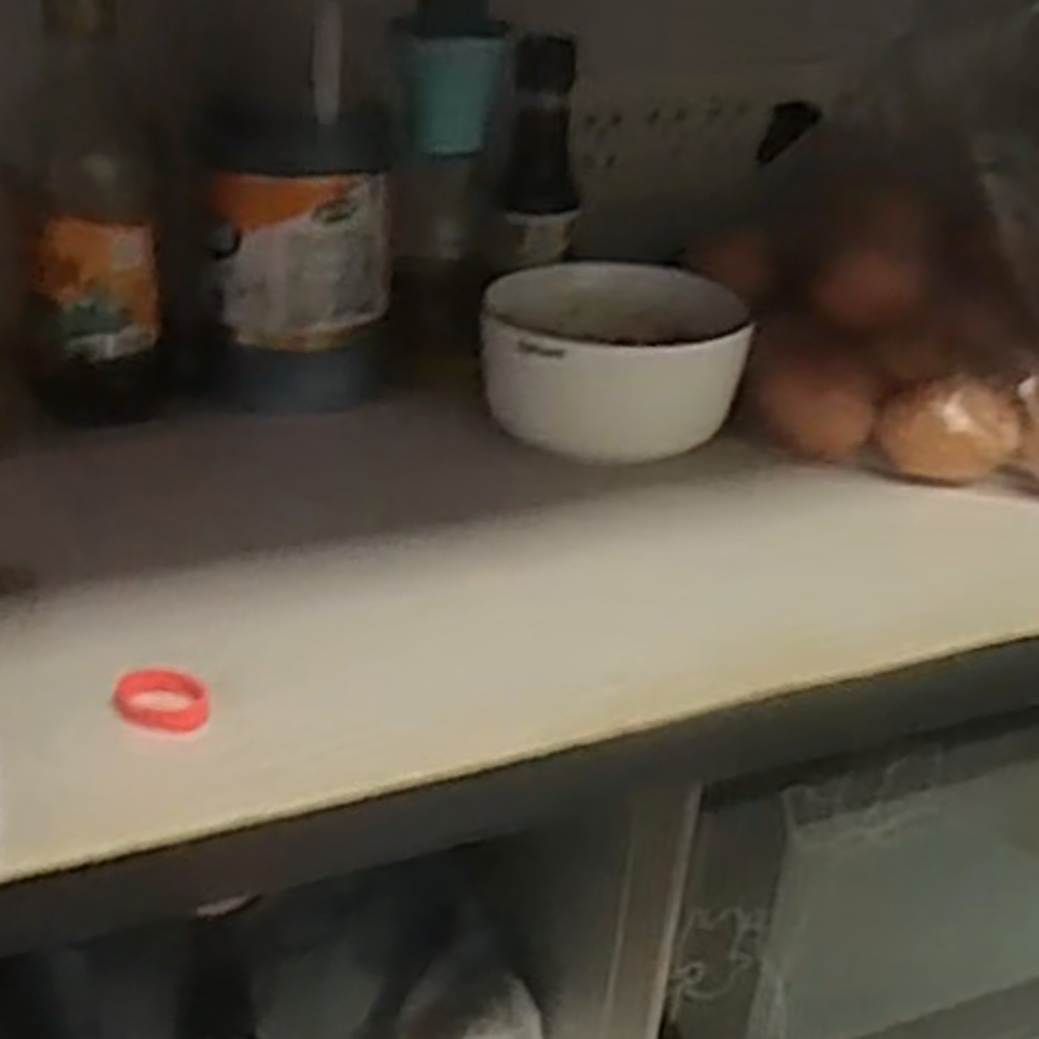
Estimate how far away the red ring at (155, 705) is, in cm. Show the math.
Endpoints: (112, 701), (210, 701)
Actual size ≈ 3.0 cm
Size in pixels = 210 - 112 = 98 px
Focal length ≈ 1380 px
Distance = focal length · actual size / size in pixels = 1380 · 3.0 / 98 = 42.2 cm
